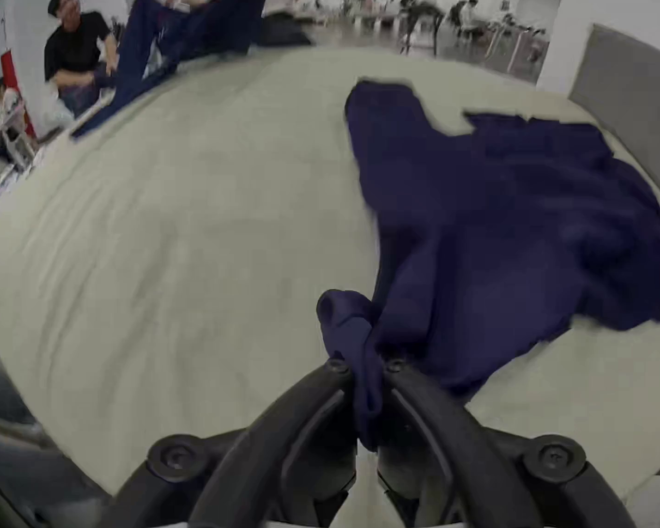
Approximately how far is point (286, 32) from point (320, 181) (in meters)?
1.08

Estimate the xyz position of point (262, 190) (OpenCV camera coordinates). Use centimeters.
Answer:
(-6.7, -7.0, 24.5)

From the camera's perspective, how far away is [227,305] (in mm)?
178

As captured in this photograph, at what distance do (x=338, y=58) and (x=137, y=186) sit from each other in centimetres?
61.4

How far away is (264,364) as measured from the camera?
0.512ft

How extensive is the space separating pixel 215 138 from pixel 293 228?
21.3 cm

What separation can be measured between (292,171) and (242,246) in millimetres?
102

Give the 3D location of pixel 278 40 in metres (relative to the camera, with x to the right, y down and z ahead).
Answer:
(-0.256, -0.916, 0.825)

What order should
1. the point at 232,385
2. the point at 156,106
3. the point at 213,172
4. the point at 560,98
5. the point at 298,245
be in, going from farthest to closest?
the point at 560,98, the point at 156,106, the point at 213,172, the point at 298,245, the point at 232,385

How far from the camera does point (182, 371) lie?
0.15 metres

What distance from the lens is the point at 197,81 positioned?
514 millimetres

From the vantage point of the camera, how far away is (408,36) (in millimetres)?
2016

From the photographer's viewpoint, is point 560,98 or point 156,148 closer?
point 156,148

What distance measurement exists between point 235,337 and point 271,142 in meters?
0.23

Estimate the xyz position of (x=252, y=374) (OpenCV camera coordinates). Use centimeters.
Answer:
(-4.9, 6.9, 15.3)

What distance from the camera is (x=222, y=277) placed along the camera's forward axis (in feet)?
0.63

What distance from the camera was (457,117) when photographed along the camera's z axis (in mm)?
340

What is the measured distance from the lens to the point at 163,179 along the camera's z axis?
26.8cm

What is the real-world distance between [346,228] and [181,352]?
15.6 cm

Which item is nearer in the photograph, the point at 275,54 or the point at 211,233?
the point at 211,233

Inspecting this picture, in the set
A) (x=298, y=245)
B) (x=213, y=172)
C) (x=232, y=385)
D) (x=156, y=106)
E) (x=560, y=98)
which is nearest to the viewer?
(x=232, y=385)

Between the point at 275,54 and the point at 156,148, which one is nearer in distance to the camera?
the point at 156,148

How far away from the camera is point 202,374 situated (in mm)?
151
